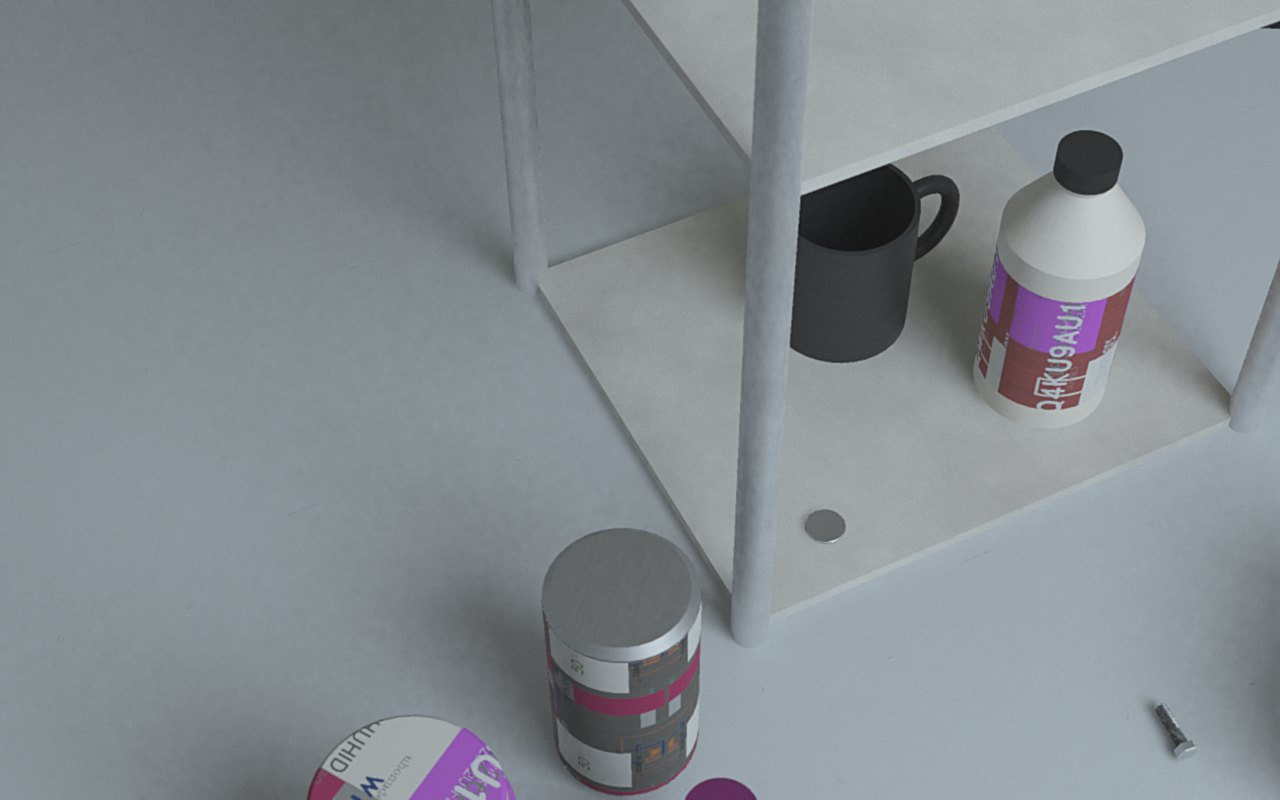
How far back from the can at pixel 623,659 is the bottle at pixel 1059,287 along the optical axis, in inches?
Around 5.3 inches

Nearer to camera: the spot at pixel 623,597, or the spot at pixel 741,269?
The spot at pixel 623,597

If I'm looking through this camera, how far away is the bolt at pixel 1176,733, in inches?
Around 35.2 inches

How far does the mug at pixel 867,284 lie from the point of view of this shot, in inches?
Around 38.9 inches

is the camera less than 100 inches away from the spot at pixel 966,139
Yes

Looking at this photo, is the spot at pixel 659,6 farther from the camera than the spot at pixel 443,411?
No

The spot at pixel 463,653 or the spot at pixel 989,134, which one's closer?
The spot at pixel 463,653

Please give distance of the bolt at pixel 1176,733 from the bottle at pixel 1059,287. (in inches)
Around 8.3 inches

